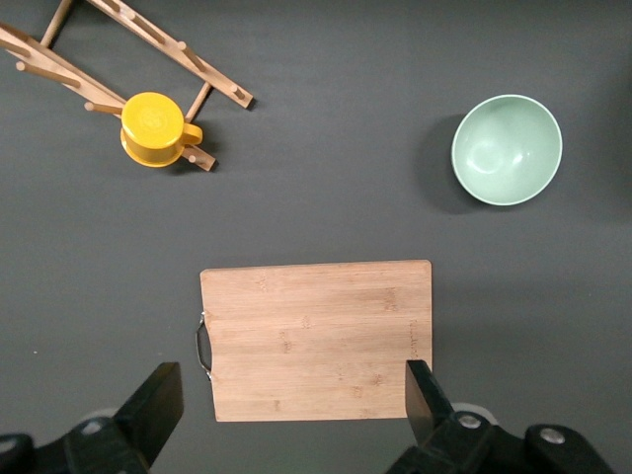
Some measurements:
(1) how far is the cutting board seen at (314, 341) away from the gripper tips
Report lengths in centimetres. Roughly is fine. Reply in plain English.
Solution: The cutting board seen at (314, 341) is located 40 cm from the end effector's fingertips.
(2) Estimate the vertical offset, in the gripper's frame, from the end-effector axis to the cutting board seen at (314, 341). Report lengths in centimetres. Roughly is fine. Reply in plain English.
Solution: The up/down offset of the cutting board seen at (314, 341) from the tool axis, in the end effector's frame, is 12 cm down.
